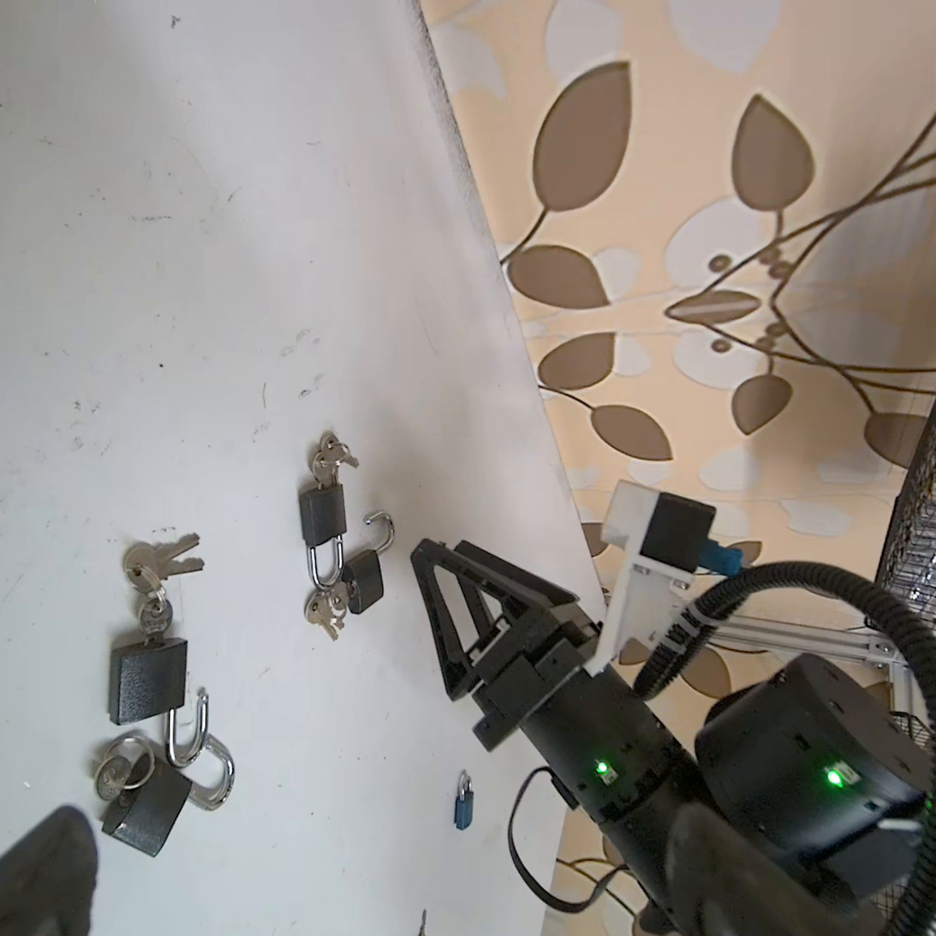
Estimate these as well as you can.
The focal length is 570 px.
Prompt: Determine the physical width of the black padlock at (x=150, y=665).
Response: About 3.1 cm.

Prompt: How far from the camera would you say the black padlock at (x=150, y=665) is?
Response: About 24.2 cm.

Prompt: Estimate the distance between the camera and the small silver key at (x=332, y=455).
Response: About 34.7 cm.

